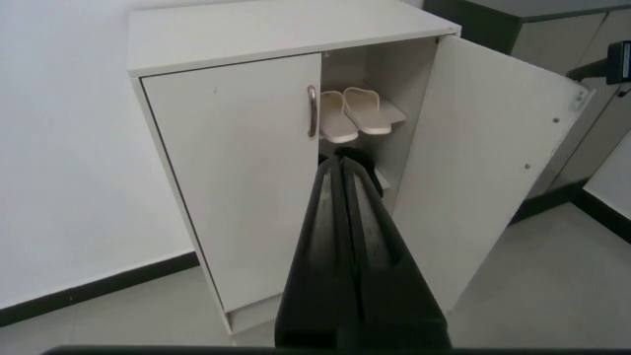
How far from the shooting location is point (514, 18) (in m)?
0.62

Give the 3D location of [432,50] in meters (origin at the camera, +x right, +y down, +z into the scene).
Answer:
(0.228, -0.251, 0.619)

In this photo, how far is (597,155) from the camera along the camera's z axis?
4.131 ft

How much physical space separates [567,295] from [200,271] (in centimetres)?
130.8

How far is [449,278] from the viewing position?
32.18 inches

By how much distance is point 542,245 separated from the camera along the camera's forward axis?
129.0 centimetres

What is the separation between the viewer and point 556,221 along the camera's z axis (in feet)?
4.51

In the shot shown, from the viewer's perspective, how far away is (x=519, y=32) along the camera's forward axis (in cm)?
62.5

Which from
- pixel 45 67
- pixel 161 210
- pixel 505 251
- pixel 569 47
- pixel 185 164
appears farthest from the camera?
pixel 505 251

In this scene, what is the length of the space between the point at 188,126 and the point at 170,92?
0.06 meters

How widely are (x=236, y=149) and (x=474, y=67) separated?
43.4 cm

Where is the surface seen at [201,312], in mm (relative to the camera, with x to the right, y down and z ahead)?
(-346, 403, 996)

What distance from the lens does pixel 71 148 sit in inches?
28.14

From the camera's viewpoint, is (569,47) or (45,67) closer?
(45,67)

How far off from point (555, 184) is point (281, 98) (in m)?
1.30

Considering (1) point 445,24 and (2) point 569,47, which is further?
(2) point 569,47

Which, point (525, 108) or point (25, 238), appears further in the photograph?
point (25, 238)

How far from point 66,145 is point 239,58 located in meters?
0.53

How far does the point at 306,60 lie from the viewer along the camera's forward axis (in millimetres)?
478

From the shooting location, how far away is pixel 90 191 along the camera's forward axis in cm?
79.6

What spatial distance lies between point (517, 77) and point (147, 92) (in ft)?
1.78

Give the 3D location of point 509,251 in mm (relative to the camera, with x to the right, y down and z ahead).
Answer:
(758, 273, 1245)

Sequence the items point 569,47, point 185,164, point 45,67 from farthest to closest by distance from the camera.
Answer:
point 569,47 > point 45,67 > point 185,164
